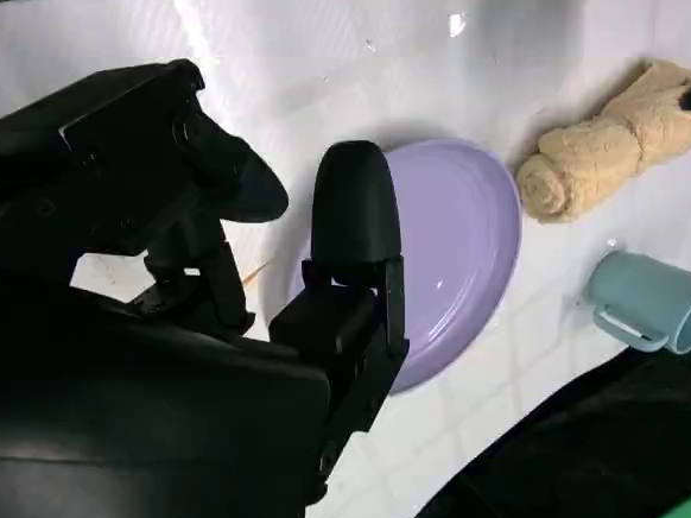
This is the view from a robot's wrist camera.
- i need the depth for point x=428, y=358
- about 32.9 cm
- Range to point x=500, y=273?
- about 32.3 cm
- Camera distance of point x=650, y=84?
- about 31.0 cm
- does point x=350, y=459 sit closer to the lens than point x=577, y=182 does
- no
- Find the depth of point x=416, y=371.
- about 32.6 cm
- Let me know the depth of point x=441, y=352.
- about 33.0 cm
